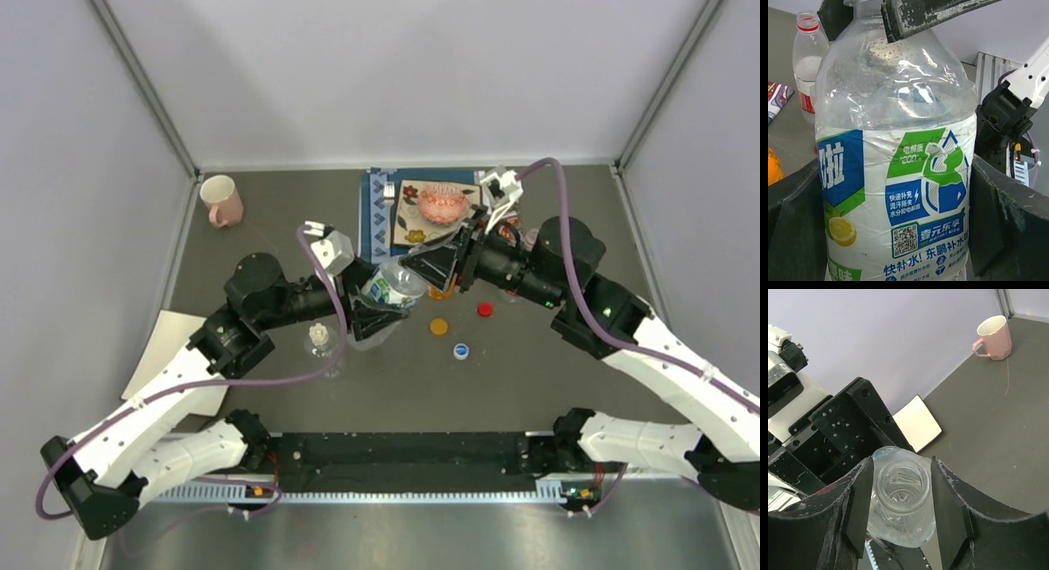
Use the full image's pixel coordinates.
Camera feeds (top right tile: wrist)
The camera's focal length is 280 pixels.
With the gripper as reference, the red-label bottle located at (810, 54) sits to the left.
The distance from the fingertips to the blue-white label located at (894, 184) is 60 millimetres.
Judging by eye, the red-label bottle located at (810, 54) is 431 millimetres from the camera.
